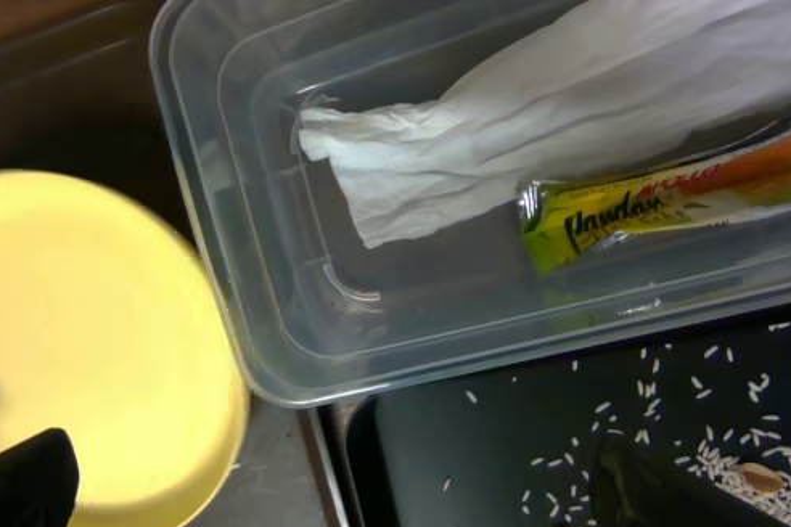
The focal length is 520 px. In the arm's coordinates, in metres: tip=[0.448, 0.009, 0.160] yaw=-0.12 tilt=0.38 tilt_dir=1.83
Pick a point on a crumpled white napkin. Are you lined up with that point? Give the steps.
Crumpled white napkin: at (542, 105)
Spot straight below the gripper: (358, 386)
Error right in the picture ≈ 0.068 m
Error up in the picture ≈ 0.102 m
Picture right, in the arm's axes = (cos(yaw), sin(yaw)) = (cos(-0.12), sin(-0.12)) = (0.993, -0.120)
Picture up, in the arm's axes = (-sin(yaw), cos(yaw)) = (0.120, 0.993)
Move = error right × picture right + error up × picture up = 0.068 × (0.993, -0.120) + 0.102 × (0.120, 0.993) = (0.080, 0.093) m
Target = tip + move = (0.448, 0.009) + (0.080, 0.093) = (0.528, 0.102) m
Length of the move = √(0.080² + 0.093²) = 0.123 m
Lined up (within 0.02 m)? 0.123 ≥ 0.02, so no
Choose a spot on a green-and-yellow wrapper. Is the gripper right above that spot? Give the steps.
Green-and-yellow wrapper: at (687, 183)
Spot straight below the gripper: (358, 386)
Error right in the picture ≈ 0.125 m
Error up in the picture ≈ 0.068 m
Picture right, in the arm's axes = (cos(yaw), sin(yaw)) = (cos(-0.12), sin(-0.12)) = (0.993, -0.120)
Picture up, in the arm's axes = (-sin(yaw), cos(yaw)) = (0.120, 0.993)
Move = error right × picture right + error up × picture up = 0.125 × (0.993, -0.120) + 0.068 × (0.120, 0.993) = (0.132, 0.053) m
Target = tip + move = (0.448, 0.009) + (0.132, 0.053) = (0.580, 0.062) m
Length of the move = √(0.132² + 0.053²) = 0.142 m
Lined up (within 0.02 m)? 0.142 ≥ 0.02, so no
